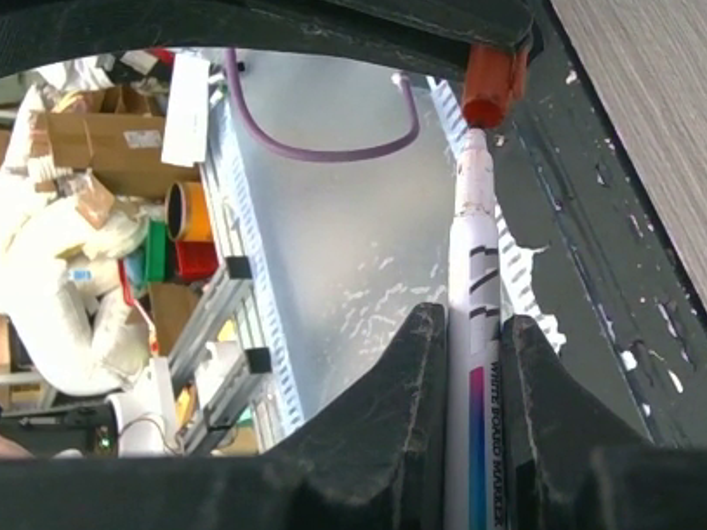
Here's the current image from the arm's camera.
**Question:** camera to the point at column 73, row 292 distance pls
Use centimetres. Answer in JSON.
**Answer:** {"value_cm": 326.3}

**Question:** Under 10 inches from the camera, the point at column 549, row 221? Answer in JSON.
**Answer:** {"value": false}

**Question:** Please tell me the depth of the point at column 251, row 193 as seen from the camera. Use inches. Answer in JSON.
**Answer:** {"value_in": 35.8}

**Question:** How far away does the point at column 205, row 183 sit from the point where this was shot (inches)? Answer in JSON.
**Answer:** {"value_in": 41.0}

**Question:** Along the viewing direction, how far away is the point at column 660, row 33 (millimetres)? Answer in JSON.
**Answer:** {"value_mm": 394}

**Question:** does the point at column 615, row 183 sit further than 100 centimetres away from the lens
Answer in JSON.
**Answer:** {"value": false}

